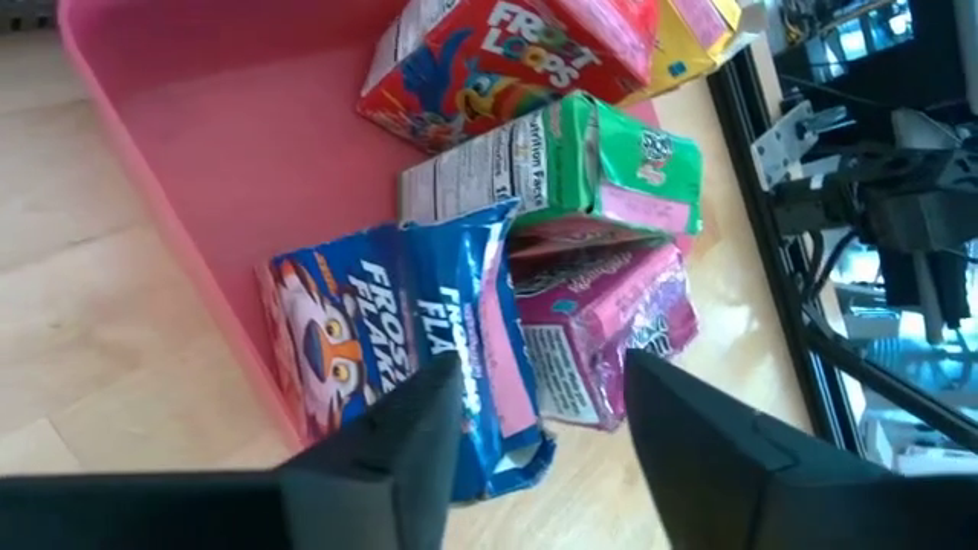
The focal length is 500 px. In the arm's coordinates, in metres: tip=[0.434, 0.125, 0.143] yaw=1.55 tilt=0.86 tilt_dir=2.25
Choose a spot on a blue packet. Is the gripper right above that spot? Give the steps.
Blue packet: pixel (390, 359)
Spot straight below the gripper: (402, 364)
Error right in the image ≈ -0.004 m
Error up in the image ≈ 0.002 m
Image right, in the arm's axes = (cos(yaw), sin(yaw)) = (cos(1.55), sin(1.55)) = (0.021, 1.000)
Image up, in the arm's axes = (-sin(yaw), cos(yaw)) = (-1.000, 0.021)
Move = error right * image right + error up * image up = -0.004 * (0.021, 1.000) + 0.002 * (-1.000, 0.021) = (-0.002, -0.004) m
Target = tip + move = (0.434, 0.125) + (-0.002, -0.004) = (0.432, 0.121) m
Length of the move = sqrt((-0.002)^2 + (-0.004)^2) = 0.004 m
Lined up (within 0.02 m)? 0.004 < 0.02, so yes
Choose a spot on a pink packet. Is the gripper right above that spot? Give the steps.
Pink packet: pixel (604, 327)
Spot straight below the gripper: (402, 364)
Error right in the image ≈ 0.049 m
Error up in the image ≈ 0.012 m
Image right, in the arm's axes = (cos(yaw), sin(yaw)) = (cos(1.55), sin(1.55)) = (0.021, 1.000)
Image up, in the arm's axes = (-sin(yaw), cos(yaw)) = (-1.000, 0.021)
Move = error right * image right + error up * image up = 0.049 * (0.021, 1.000) + 0.012 * (-1.000, 0.021) = (-0.011, 0.049) m
Target = tip + move = (0.434, 0.125) + (-0.011, 0.049) = (0.423, 0.174) m
Length of the move = sqrt((-0.011)^2 + 0.049^2) = 0.050 m
Lined up (within 0.02 m)? 0.050 >= 0.02, so no
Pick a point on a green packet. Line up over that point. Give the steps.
Green packet: pixel (612, 159)
Spot straight below the gripper: (402, 364)
Error right in the image ≈ 0.053 m
Error up in the image ≈ 0.068 m
Image right, in the arm's axes = (cos(yaw), sin(yaw)) = (cos(1.55), sin(1.55)) = (0.021, 1.000)
Image up, in the arm's axes = (-sin(yaw), cos(yaw)) = (-1.000, 0.021)
Move = error right * image right + error up * image up = 0.053 * (0.021, 1.000) + 0.068 * (-1.000, 0.021) = (-0.067, 0.054) m
Target = tip + move = (0.434, 0.125) + (-0.067, 0.054) = (0.367, 0.179) m
Length of the move = sqrt((-0.067)^2 + 0.054^2) = 0.086 m
Lined up to begin with (within 0.02 m)? 0.086 >= 0.02, so no
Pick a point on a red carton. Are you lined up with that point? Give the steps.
Red carton: pixel (489, 63)
Spot straight below the gripper: (402, 364)
Error right in the image ≈ 0.034 m
Error up in the image ≈ 0.116 m
Image right, in the arm's axes = (cos(yaw), sin(yaw)) = (cos(1.55), sin(1.55)) = (0.021, 1.000)
Image up, in the arm's axes = (-sin(yaw), cos(yaw)) = (-1.000, 0.021)
Move = error right * image right + error up * image up = 0.034 * (0.021, 1.000) + 0.116 * (-1.000, 0.021) = (-0.115, 0.036) m
Target = tip + move = (0.434, 0.125) + (-0.115, 0.036) = (0.319, 0.161) m
Length of the move = sqrt((-0.115)^2 + 0.036^2) = 0.121 m
Lined up (within 0.02 m)? 0.121 >= 0.02, so no
